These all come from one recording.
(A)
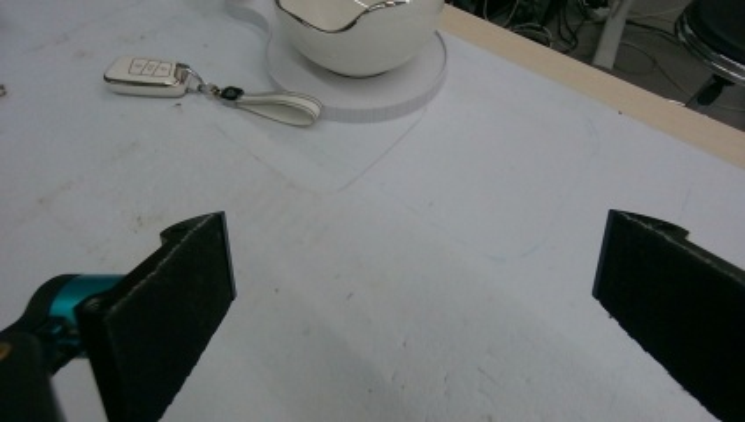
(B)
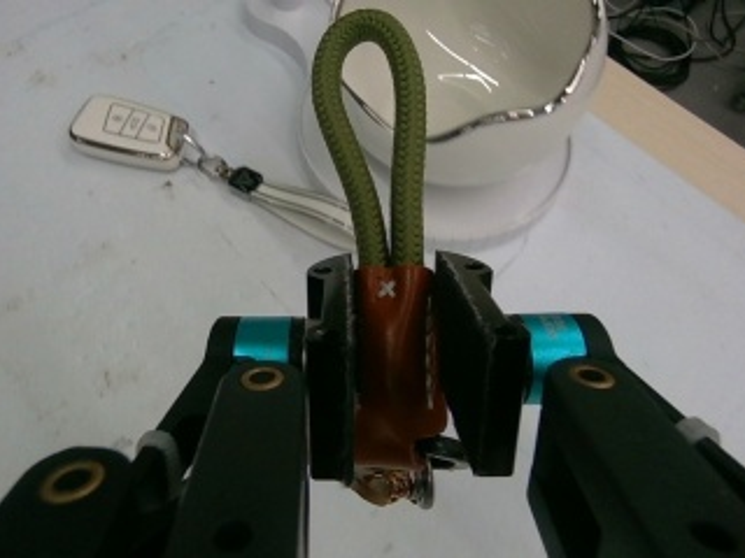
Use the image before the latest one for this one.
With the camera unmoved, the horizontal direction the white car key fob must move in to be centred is right.
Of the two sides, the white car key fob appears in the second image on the left.
